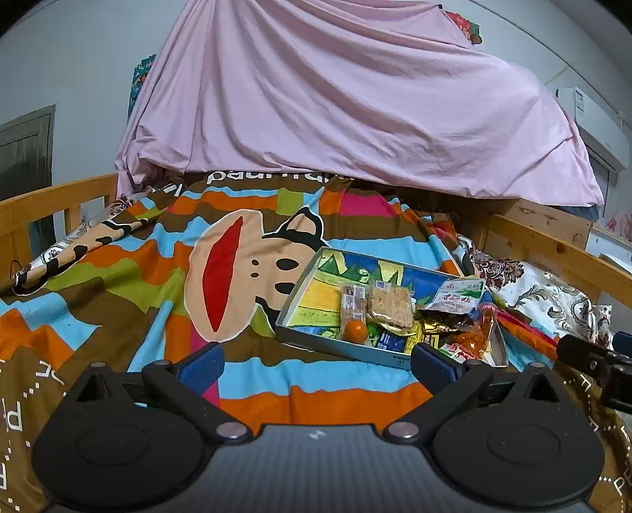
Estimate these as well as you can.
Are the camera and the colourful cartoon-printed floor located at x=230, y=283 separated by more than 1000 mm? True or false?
False
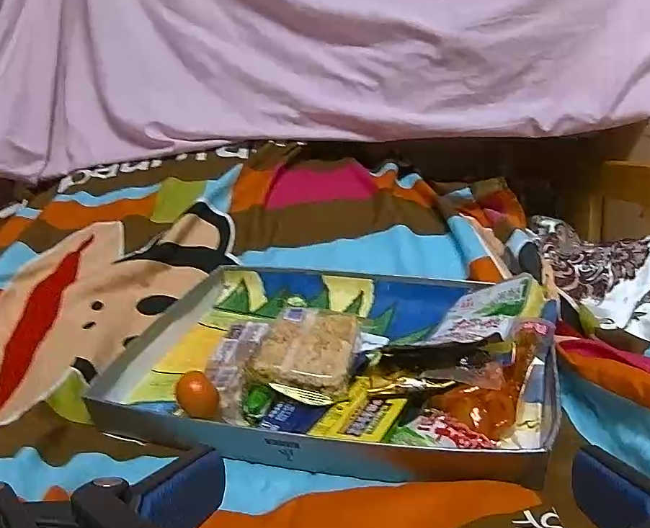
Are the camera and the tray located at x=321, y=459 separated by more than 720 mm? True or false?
False
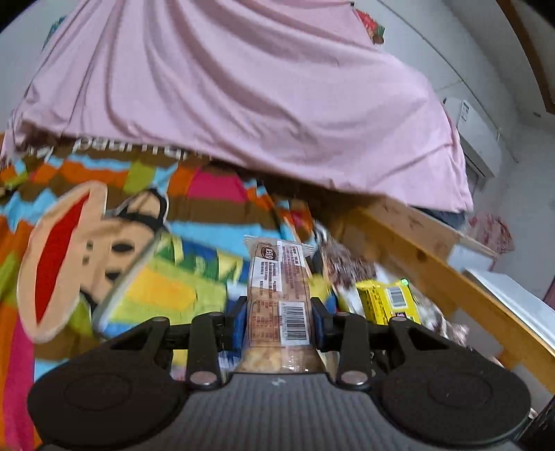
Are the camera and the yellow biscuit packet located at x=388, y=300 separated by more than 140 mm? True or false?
True
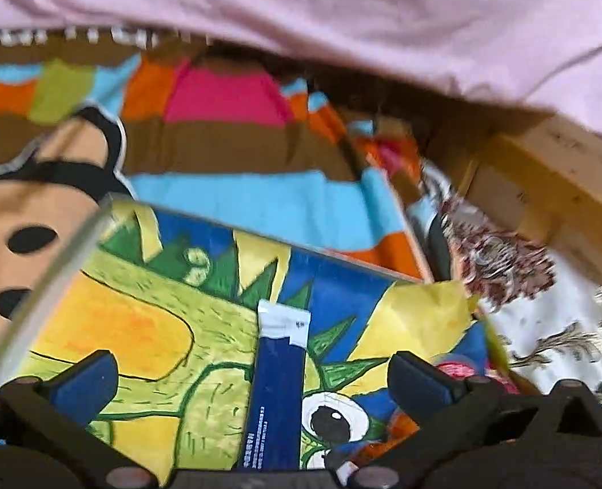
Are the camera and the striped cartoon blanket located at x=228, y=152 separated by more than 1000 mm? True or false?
False
